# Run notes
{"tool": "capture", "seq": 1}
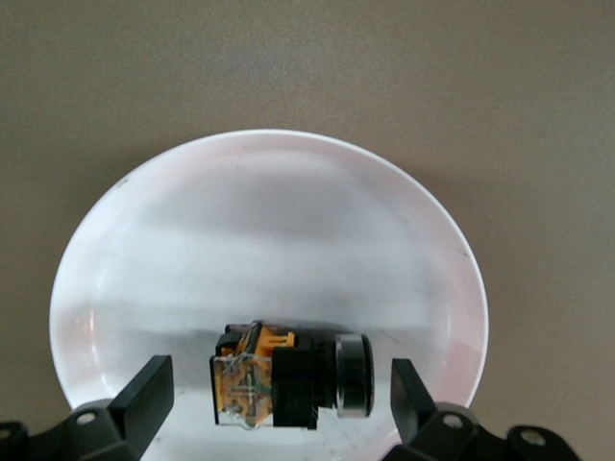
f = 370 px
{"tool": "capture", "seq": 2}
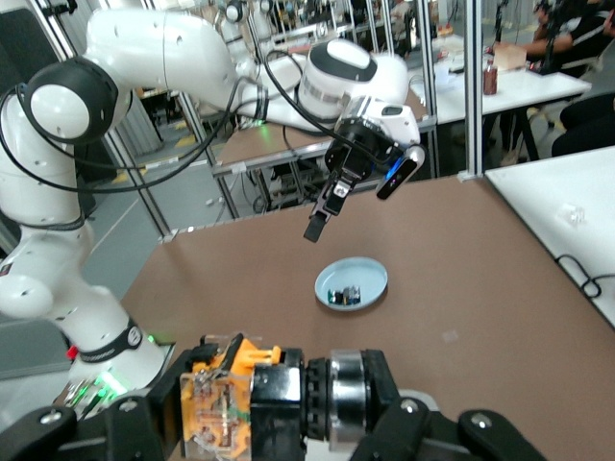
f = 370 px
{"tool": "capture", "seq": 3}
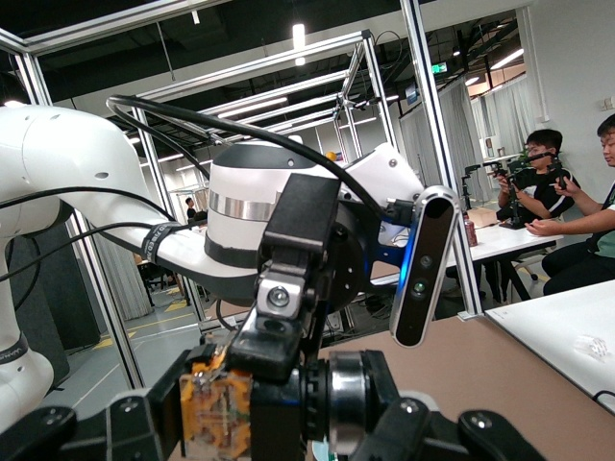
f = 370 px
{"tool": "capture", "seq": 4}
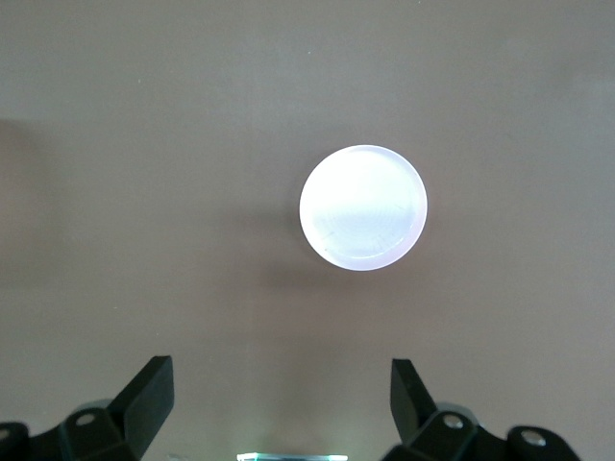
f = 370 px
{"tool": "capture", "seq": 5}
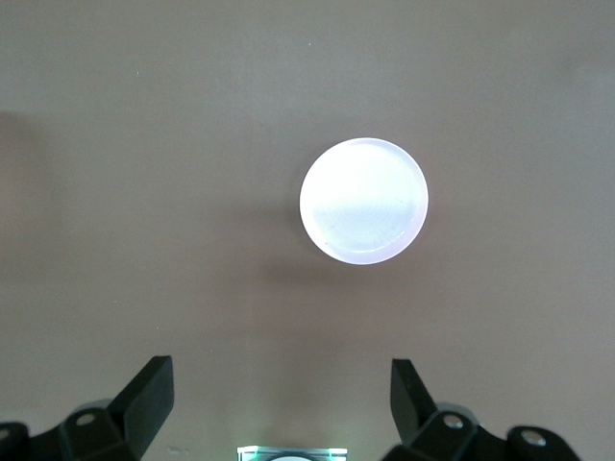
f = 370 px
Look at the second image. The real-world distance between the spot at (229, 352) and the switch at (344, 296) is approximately 0.803 m.
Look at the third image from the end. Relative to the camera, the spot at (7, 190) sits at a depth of 0.399 m.
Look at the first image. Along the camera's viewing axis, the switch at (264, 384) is 0.152 m out.
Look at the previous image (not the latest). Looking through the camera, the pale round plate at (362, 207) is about 0.557 m away.
